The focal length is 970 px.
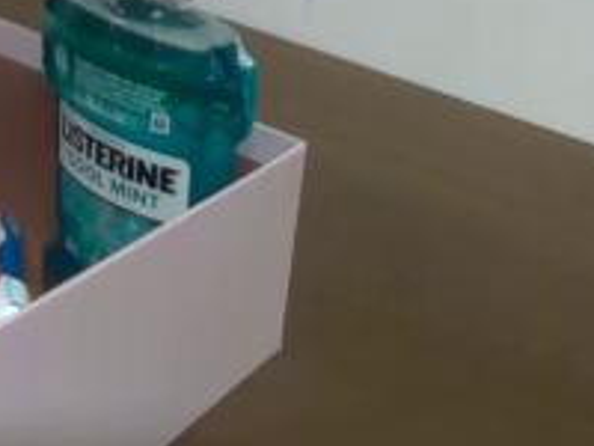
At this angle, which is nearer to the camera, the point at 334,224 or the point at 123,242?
the point at 123,242

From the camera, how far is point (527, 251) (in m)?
0.487

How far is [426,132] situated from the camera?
59.6 cm

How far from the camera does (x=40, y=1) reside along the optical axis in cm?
70.1

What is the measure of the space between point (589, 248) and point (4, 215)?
0.279 m

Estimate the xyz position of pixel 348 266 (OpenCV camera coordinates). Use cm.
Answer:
(2.6, 2.0, 45.9)

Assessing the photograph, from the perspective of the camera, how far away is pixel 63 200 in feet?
1.195

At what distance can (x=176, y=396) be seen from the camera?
0.342m

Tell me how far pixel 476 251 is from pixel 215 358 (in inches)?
6.85

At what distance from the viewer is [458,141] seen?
59.3 cm

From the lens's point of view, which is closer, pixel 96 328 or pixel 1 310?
pixel 96 328

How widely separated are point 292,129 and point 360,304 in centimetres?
17.1

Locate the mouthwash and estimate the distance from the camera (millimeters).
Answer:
(147, 81), 312 millimeters

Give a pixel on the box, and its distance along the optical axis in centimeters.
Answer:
[152,349], 31.6 centimeters

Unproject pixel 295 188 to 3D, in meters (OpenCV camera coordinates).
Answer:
(0.001, -0.012, 0.363)

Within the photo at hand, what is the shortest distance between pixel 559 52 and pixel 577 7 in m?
0.032

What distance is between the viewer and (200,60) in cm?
30.8

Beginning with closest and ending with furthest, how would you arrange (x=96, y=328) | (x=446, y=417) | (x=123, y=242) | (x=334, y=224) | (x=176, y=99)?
1. (x=96, y=328)
2. (x=176, y=99)
3. (x=123, y=242)
4. (x=446, y=417)
5. (x=334, y=224)

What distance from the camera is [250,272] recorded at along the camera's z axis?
35.5cm
